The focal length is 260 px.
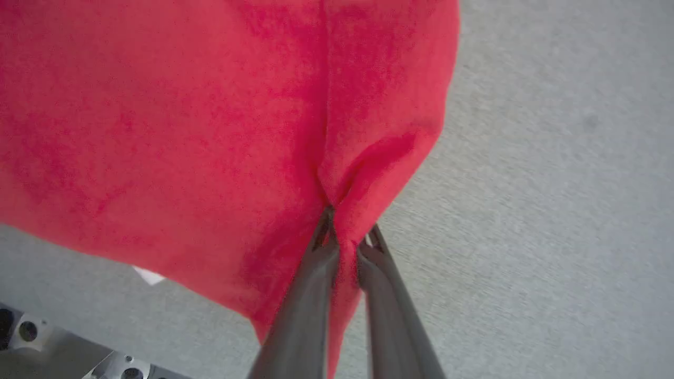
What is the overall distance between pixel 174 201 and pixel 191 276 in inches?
1.51

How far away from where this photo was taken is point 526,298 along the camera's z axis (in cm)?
15.7

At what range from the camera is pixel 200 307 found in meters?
0.14

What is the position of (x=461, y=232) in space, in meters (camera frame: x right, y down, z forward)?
(0.070, 0.025, 0.145)

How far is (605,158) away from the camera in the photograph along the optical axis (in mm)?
158

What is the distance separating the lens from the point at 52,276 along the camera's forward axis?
0.431 feet

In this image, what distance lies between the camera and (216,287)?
13.0cm

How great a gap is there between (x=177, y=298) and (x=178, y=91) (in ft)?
0.35

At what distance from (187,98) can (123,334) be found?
0.14m

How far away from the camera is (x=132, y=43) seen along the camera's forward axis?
11.3 centimetres

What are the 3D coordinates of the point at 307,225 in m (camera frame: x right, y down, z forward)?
(-0.014, 0.018, 0.125)

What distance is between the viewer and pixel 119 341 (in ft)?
0.46

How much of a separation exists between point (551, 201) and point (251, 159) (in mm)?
173

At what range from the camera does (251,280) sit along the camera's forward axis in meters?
0.13

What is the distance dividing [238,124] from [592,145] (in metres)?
0.21

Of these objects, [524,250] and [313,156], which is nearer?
[313,156]

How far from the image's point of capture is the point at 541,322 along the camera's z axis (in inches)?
6.37

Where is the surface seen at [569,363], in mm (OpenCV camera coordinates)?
(162, 122, 171)

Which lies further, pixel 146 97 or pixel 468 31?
pixel 468 31

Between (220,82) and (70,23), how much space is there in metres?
0.07
